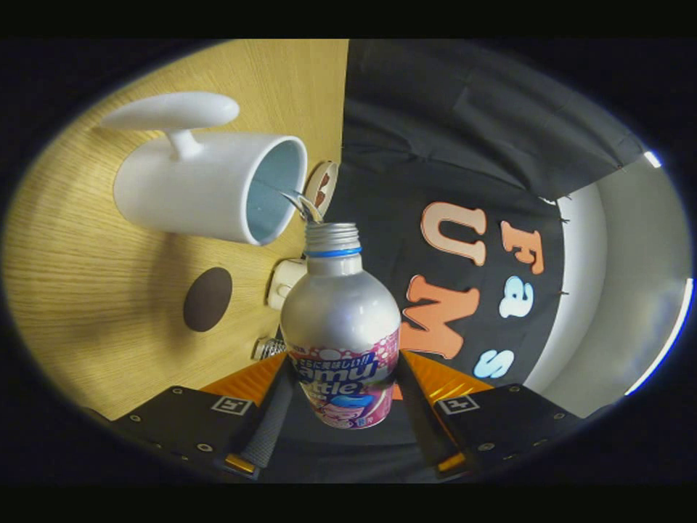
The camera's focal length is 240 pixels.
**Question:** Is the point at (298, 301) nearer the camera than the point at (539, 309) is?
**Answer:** yes

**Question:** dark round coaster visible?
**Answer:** yes

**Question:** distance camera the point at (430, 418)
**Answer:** approximately 70 millimetres

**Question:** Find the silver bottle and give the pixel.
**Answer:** (340, 319)

